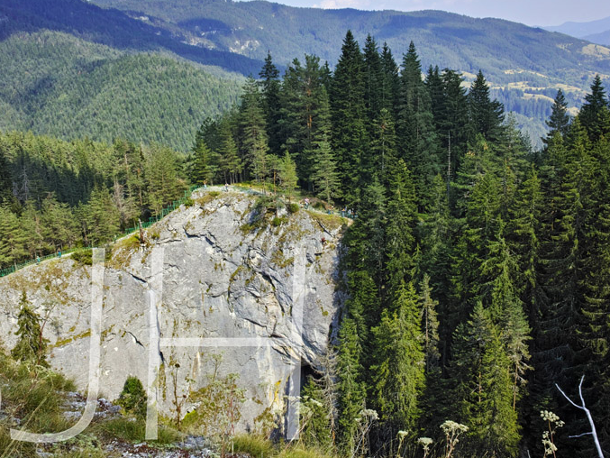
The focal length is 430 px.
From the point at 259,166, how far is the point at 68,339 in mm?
24505

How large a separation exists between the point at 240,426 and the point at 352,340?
600 inches

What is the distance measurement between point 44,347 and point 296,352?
29.6m

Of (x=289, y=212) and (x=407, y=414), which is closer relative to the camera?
(x=407, y=414)

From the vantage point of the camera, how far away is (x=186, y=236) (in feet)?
137

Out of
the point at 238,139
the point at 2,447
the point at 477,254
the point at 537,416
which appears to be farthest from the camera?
the point at 238,139

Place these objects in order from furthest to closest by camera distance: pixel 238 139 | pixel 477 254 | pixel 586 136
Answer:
pixel 238 139, pixel 586 136, pixel 477 254

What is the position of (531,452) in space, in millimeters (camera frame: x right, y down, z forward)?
(11651, 11486, 21769)

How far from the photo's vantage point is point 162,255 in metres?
42.0

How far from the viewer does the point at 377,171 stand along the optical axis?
121 feet

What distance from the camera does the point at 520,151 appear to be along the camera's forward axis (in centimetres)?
3543

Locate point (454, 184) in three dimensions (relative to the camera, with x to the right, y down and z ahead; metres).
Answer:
(11.32, -3.37, 32.26)

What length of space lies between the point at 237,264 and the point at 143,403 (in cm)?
2563

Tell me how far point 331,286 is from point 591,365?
20801mm

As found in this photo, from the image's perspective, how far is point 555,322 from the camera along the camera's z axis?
77.0ft

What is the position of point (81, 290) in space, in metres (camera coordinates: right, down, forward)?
(-21.40, 5.91, 41.02)

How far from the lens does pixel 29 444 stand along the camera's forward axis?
6299 mm

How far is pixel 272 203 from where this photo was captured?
130 feet

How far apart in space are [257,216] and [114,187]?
20.9 meters

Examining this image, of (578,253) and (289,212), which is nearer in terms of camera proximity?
(578,253)

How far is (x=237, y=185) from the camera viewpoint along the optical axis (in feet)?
146

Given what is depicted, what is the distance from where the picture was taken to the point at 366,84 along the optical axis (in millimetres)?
45565
